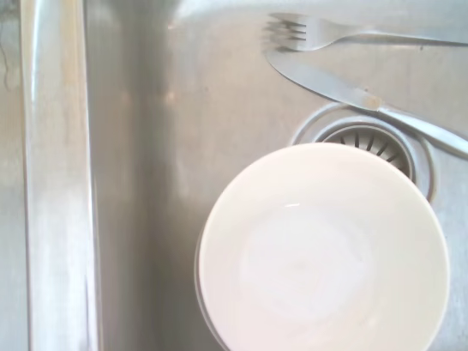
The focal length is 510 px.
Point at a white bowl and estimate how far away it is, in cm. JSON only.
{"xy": [322, 270], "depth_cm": 33.5}
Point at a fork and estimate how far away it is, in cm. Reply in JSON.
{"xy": [324, 32], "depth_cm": 41.9}
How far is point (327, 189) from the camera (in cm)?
32.4
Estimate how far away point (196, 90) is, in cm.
41.4
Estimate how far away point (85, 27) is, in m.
0.238
